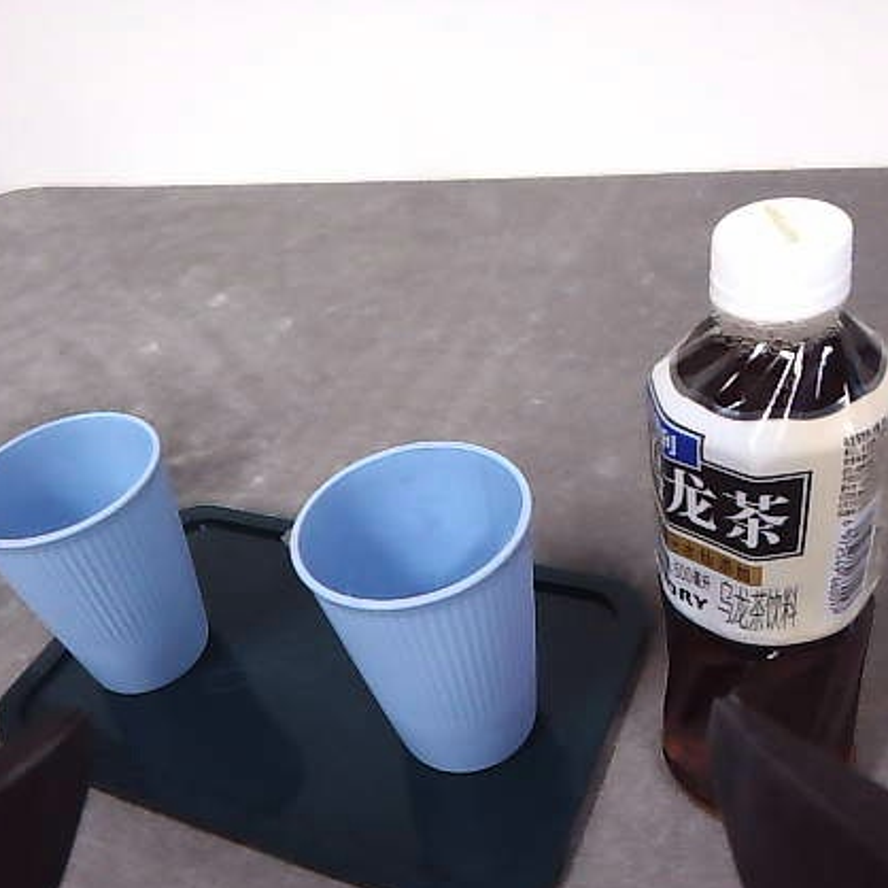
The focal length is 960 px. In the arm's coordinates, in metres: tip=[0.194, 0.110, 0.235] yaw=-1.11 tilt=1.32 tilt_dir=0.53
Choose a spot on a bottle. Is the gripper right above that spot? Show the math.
Bottle: pixel (776, 400)
Spot straight below the gripper: below the image
Gap right in the image: about 0.080 m
Gap up in the image: about 0.111 m
Image right, in the arm's axes = (cos(yaw), sin(yaw)) = (cos(-1.11), sin(-1.11)) = (0.445, -0.896)
Image up, in the arm's axes = (-sin(yaw), cos(yaw)) = (0.896, 0.445)
Move = gap right * image right + gap up * image up = 0.080 * (0.445, -0.896) + 0.111 * (0.896, 0.445) = (0.135, -0.022) m
Goal = tip + move = (0.194, 0.110) + (0.135, -0.022) = (0.329, 0.088) m
Length of the move = sqrt(0.135^2 + (-0.022)^2) = 0.137 m
Lined up (within 0.02 m)? 0.137 >= 0.02, so no
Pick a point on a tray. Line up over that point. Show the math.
Tray: pixel (270, 750)
Spot straight below the gripper: below the image
Gap right in the image: about -0.106 m
Gap up in the image: about 0.172 m
Image right, in the arm's axes = (cos(yaw), sin(yaw)) = (cos(-1.11), sin(-1.11)) = (0.445, -0.896)
Image up, in the arm's axes = (-sin(yaw), cos(yaw)) = (0.896, 0.445)
Move = gap right * image right + gap up * image up = -0.106 * (0.445, -0.896) + 0.172 * (0.896, 0.445) = (0.107, 0.172) m
Goal = tip + move = (0.194, 0.110) + (0.107, 0.172) = (0.301, 0.282) m
Length of the move = sqrt(0.107^2 + 0.172^2) = 0.203 m
Lined up already (within 0.02 m)? 0.203 >= 0.02, so no
